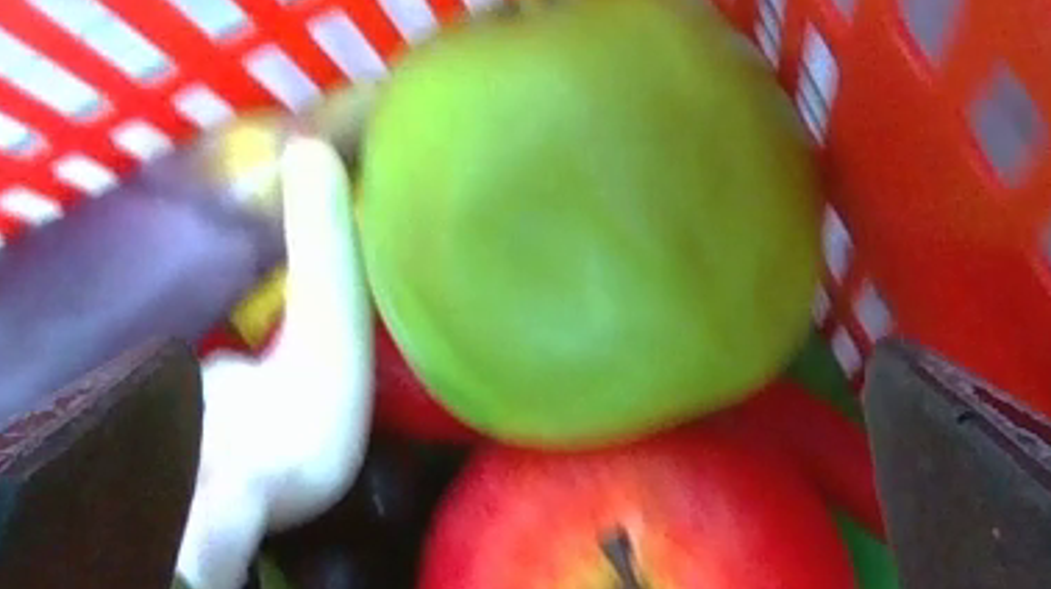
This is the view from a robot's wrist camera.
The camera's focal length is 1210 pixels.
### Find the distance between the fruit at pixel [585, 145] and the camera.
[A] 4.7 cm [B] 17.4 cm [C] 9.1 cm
[B]

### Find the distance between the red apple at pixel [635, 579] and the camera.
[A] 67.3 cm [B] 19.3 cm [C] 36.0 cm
[B]

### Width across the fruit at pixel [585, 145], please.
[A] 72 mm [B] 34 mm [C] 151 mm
[A]

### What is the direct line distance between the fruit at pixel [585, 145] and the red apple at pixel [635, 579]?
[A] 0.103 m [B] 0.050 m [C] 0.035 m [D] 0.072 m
[D]

